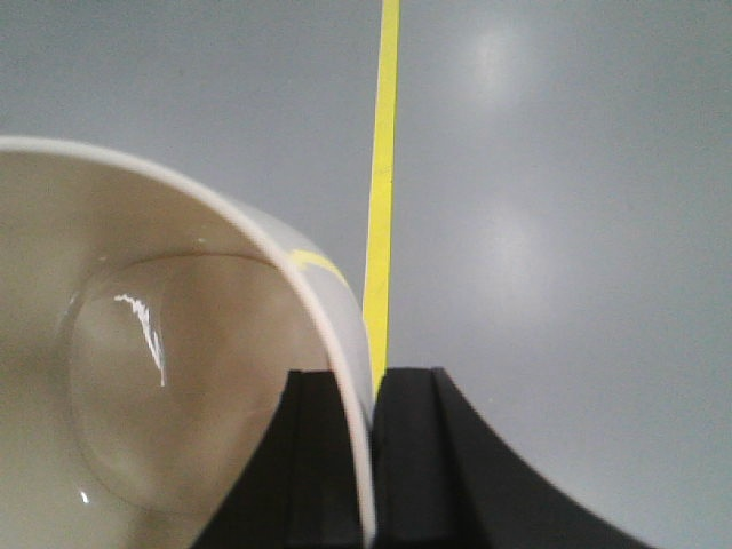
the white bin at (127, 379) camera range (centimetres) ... 19.2
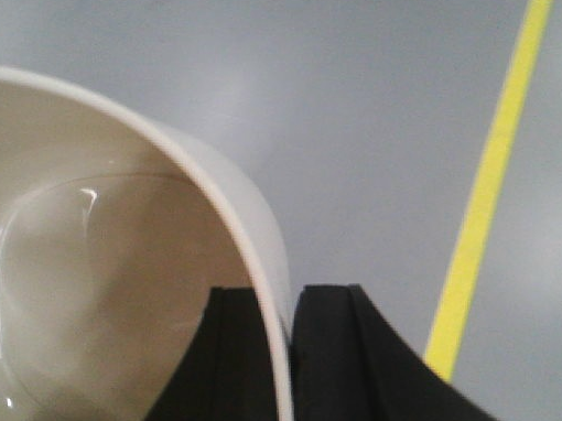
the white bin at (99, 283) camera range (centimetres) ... 18.8
